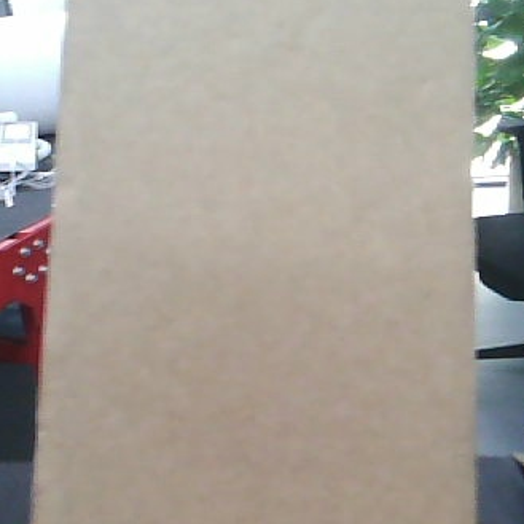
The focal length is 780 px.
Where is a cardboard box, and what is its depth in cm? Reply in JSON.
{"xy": [260, 336], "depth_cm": 8.3}
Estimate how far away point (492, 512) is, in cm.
9.0
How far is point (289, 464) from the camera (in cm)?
8.1
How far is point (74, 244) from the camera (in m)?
0.08
